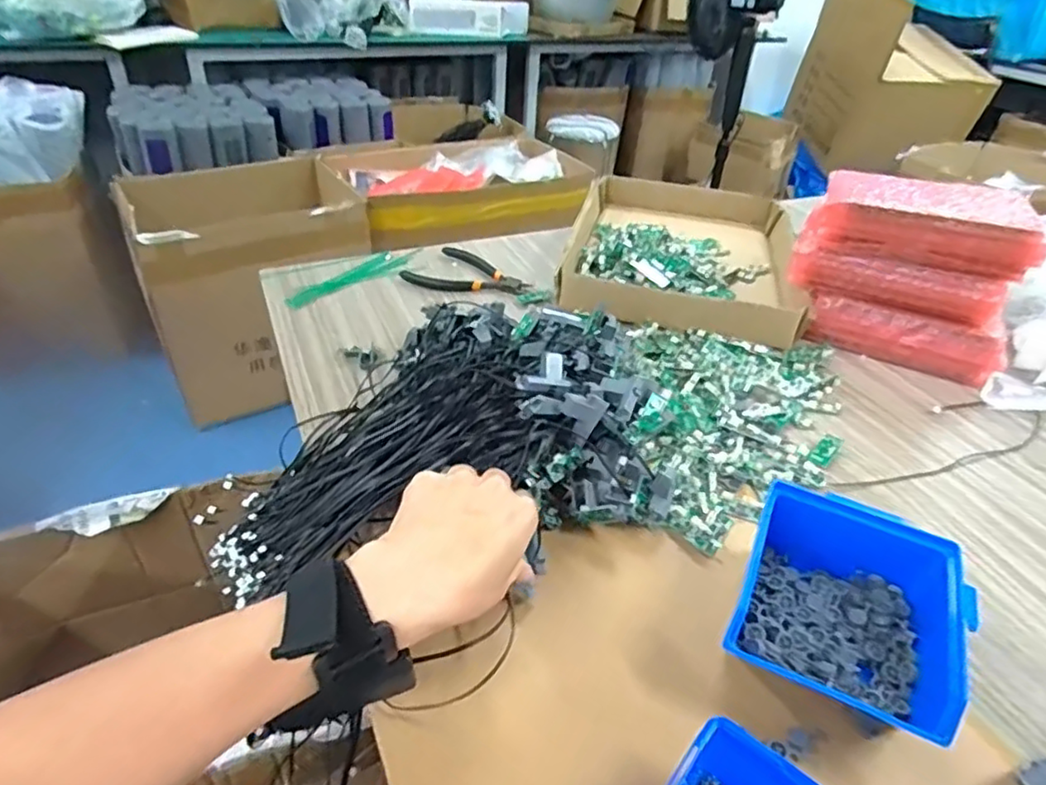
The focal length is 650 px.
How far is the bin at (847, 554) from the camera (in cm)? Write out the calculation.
Edge pixels: (736, 599), (969, 696)
Actual span parallel to the image plane ≈ 15.2 cm
Apparent span = √((969 - 736)² + (696 - 599)²) = 252 px
Distance from the camera = focal length × actual span / apparent span = 650 × 15.2 / 252 = 39.2 cm
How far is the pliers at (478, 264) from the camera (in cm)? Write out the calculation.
Edge pixels: (400, 271), (531, 286)
Actual span parallel to the image plane ≈ 16.1 cm
Apparent span = √((531 - 400)² + (286 - 271)²) = 132 px
Distance from the camera = focal length × actual span / apparent span = 650 × 16.1 / 132 = 79.3 cm
